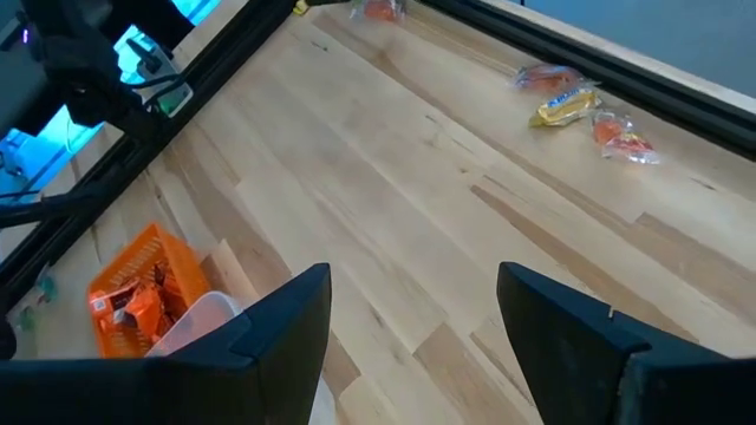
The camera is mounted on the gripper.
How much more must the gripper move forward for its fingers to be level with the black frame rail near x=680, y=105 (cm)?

I'd say 20.2 cm.

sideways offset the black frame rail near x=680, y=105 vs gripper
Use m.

Should be 0.210 m right.

